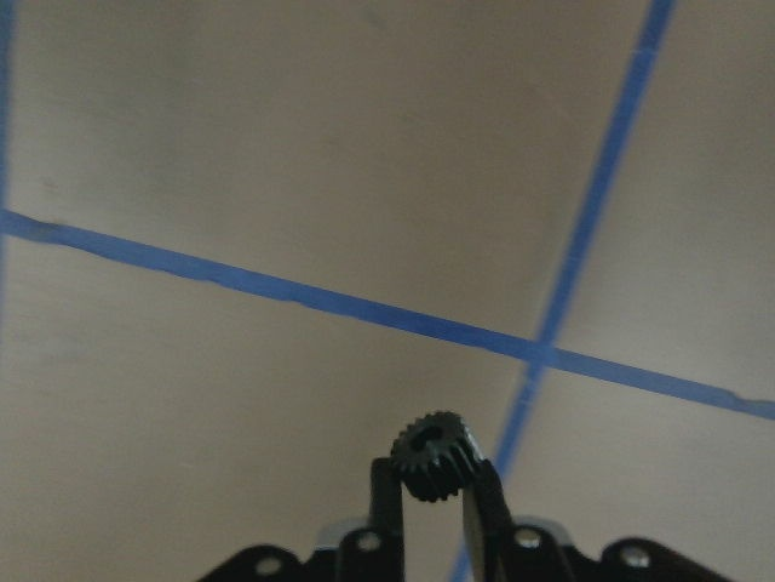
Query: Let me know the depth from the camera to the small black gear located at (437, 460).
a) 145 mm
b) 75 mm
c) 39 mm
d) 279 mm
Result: a)
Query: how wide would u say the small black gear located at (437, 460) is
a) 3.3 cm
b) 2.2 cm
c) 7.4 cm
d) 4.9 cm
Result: b)
